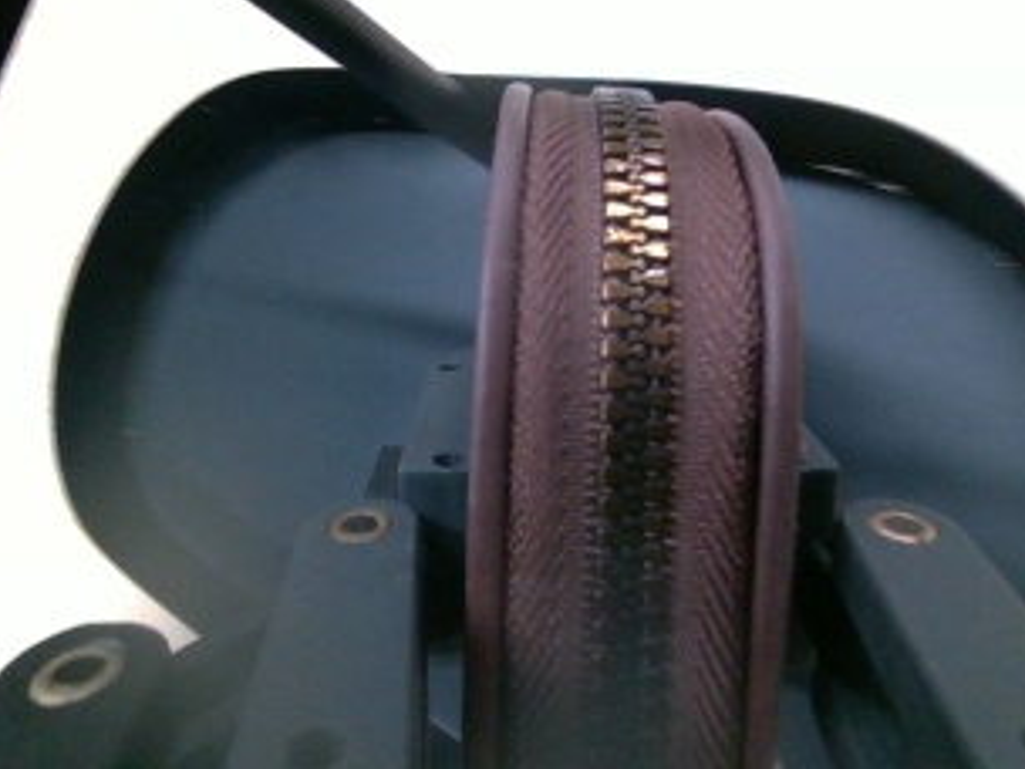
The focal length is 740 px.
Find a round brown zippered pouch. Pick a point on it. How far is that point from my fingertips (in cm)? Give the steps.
Where the fingertips would meet: pixel (579, 406), depth ≈ 11.2 cm
Round brown zippered pouch: pixel (638, 338), depth ≈ 6.6 cm
Forward = object depth − fingertip depth = 6.6 − 11.2 = -4.6 cm
Right of the fingertips ≈ 0.2 cm
Down from the fingertips ≈ -0.9 cm
Total distance = √(forward² + right² + down²) = √((-4.6)² + 0.2² + (-0.9)²) = 4.7 cm
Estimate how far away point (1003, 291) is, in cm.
13.2
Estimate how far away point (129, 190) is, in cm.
24.7
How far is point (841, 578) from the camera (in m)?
0.072
